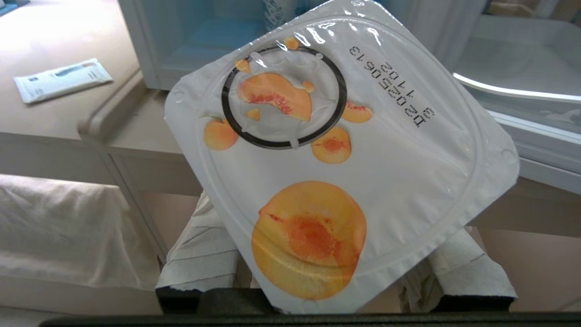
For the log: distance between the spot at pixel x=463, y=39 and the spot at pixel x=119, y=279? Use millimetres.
862 millimetres

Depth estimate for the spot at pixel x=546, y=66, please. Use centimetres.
59.1 centimetres

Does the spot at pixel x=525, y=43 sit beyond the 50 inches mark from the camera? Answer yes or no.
no

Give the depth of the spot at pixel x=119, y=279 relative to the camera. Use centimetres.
74.5 centimetres

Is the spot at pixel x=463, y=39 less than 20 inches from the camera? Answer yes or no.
yes

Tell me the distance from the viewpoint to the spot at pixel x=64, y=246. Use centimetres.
75.1 centimetres

